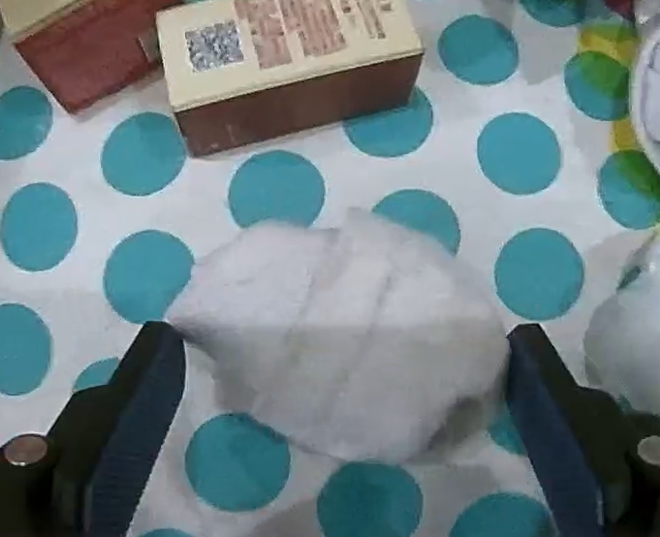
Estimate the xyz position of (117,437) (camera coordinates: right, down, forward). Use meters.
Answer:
(-0.032, 0.027, 0.086)

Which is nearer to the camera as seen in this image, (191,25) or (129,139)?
(191,25)

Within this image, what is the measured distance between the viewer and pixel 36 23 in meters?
0.116

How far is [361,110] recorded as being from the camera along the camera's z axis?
15.3 cm

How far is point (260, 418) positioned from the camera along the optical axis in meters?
0.130

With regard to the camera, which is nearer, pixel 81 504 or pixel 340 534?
pixel 81 504

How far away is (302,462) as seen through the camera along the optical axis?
138mm

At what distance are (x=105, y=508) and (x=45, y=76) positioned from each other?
108 mm

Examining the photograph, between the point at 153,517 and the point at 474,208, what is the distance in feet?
0.372

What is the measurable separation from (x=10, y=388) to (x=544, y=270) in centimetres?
14.3

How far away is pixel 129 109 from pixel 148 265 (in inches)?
1.81

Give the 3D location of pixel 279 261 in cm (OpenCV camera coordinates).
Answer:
(-1.0, -0.1, 12.0)

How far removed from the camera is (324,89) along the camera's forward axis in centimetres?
13.7

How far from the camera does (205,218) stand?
0.493 ft

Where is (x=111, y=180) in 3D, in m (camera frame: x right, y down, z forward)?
(-0.059, -0.022, 0.152)

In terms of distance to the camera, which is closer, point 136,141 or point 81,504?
point 81,504

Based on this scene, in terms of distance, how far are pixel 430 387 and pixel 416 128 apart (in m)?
0.074

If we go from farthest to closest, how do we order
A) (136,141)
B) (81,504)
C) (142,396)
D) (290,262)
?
1. (136,141)
2. (290,262)
3. (142,396)
4. (81,504)

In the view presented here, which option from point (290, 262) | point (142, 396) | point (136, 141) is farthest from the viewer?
point (136, 141)

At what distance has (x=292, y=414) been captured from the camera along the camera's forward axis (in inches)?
4.89

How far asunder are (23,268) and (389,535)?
0.115 m

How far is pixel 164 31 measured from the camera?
0.130 m

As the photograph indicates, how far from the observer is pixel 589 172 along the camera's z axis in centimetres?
15.5
